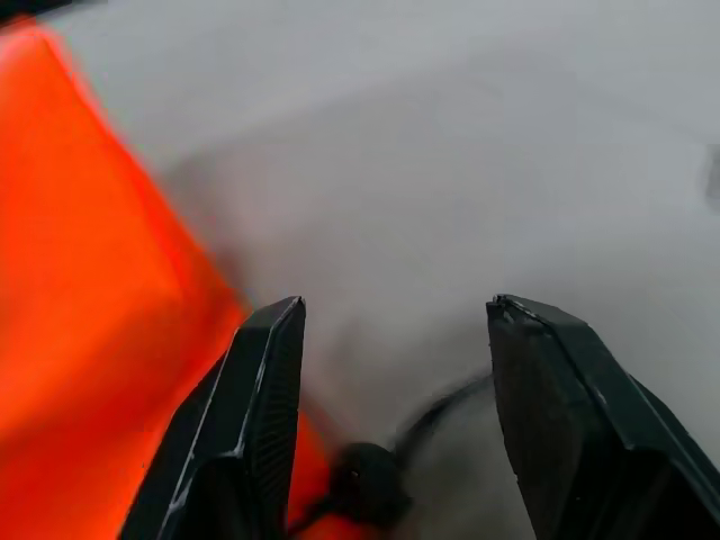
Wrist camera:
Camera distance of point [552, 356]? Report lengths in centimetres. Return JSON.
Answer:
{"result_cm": 7.0}
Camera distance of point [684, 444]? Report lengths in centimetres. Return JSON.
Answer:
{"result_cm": 6.0}
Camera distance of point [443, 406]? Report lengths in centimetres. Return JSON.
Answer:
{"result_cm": 10.6}
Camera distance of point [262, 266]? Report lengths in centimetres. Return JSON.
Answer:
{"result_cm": 15.4}
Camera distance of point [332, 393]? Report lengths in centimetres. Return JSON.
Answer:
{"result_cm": 11.5}
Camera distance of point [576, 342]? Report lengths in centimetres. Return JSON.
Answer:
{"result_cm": 7.1}
